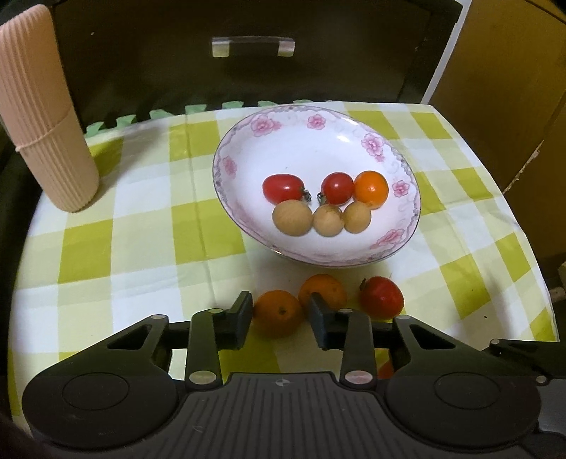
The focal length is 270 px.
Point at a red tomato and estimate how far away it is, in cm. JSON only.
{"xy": [279, 187], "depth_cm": 20.0}
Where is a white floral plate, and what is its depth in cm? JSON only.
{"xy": [305, 142], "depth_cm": 25.7}
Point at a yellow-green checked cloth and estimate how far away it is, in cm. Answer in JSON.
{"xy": [156, 244], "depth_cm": 19.1}
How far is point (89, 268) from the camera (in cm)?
17.0
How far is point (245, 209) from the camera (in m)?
0.199
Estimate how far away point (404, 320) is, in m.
0.091
